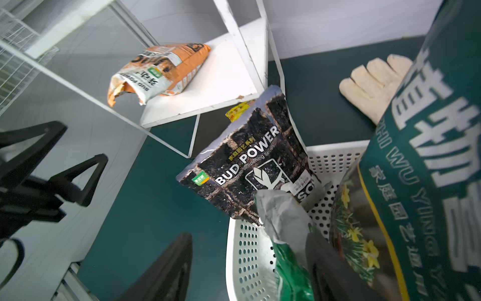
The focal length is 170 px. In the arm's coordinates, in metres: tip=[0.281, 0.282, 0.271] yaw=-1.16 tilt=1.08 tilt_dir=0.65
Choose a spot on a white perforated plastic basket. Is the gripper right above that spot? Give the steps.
White perforated plastic basket: pixel (249, 257)
Going straight down, the gripper lands at: (305, 256)
Offset right in the picture ~ -0.091 m
Offset up in the picture ~ -0.003 m
Picture right, in the arm's axes = (cos(yaw), sin(yaw)) = (cos(-1.16), sin(-1.16)) = (0.399, -0.917)
Picture up, in the arm's axes = (-sin(yaw), cos(yaw)) = (0.917, 0.399)
Move = offset right * picture right + offset up * picture up = -0.091 * (0.399, -0.917) + (-0.003) * (0.917, 0.399) = (-0.039, 0.082) m
Goal = tip + move = (0.281, 0.282) + (-0.039, 0.082) = (0.242, 0.364) m
Length of the move = sqrt((-0.039)**2 + 0.082**2) = 0.091 m
Lined up (within 0.02 m)? 0.091 >= 0.02, so no
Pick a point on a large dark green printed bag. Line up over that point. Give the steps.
Large dark green printed bag: pixel (406, 233)
Going straight down, the gripper lands at: (305, 256)
Offset right in the picture ~ 0.093 m
Offset up in the picture ~ 0.009 m
Picture right, in the arm's axes = (cos(yaw), sin(yaw)) = (cos(-1.16), sin(-1.16)) = (0.399, -0.917)
Picture up, in the arm's axes = (-sin(yaw), cos(yaw)) = (0.917, 0.399)
Move = offset right * picture right + offset up * picture up = 0.093 * (0.399, -0.917) + 0.009 * (0.917, 0.399) = (0.045, -0.082) m
Goal = tip + move = (0.281, 0.282) + (0.045, -0.082) = (0.326, 0.200) m
Length of the move = sqrt(0.045**2 + (-0.082)**2) = 0.094 m
Lined up before the move (within 0.02 m)? 0.094 >= 0.02, so no
